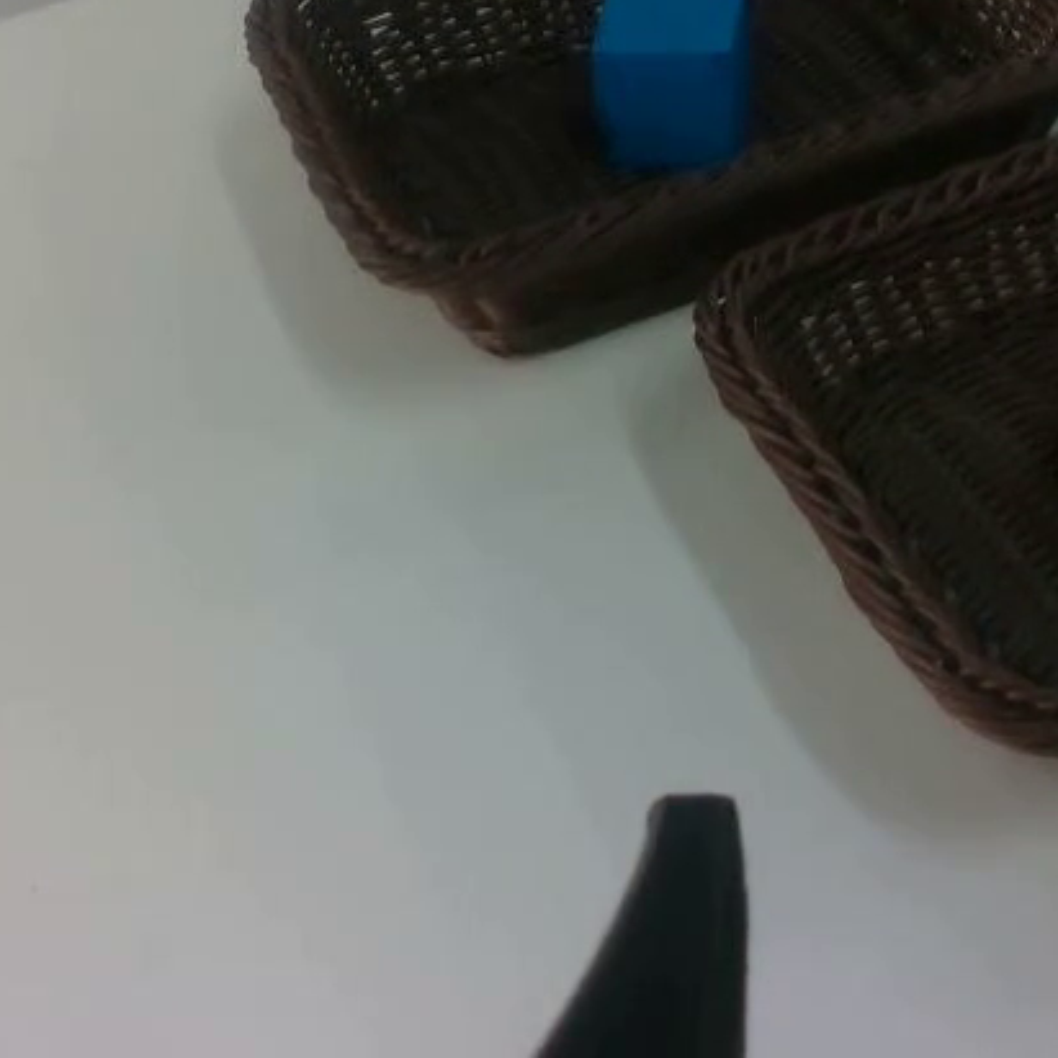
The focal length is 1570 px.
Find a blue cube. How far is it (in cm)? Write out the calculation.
Position in the image: (668, 52)
Endpoints: (593, 68), (747, 68)
Span in the image = 747 - 593 = 154 px
Physical span: about 5.4 cm
Distance from the camera = focal length * physical span / span in the image = 1570 * 5.4 / 154 = 55.1 cm
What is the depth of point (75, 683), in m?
0.479
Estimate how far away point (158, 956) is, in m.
0.421
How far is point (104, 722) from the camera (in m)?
0.469
